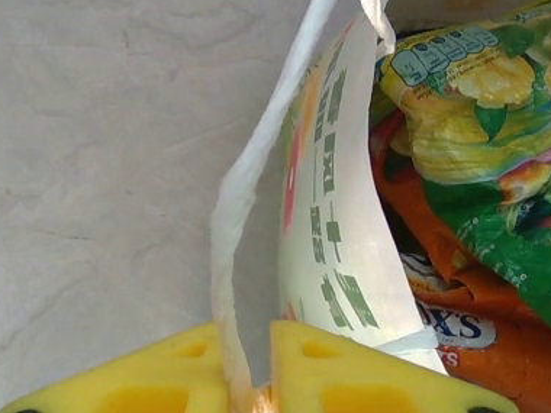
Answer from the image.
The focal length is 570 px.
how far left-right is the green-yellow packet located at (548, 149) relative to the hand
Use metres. Estimate: 0.093 metres right.
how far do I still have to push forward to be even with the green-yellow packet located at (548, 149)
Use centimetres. It's 8.9 centimetres.
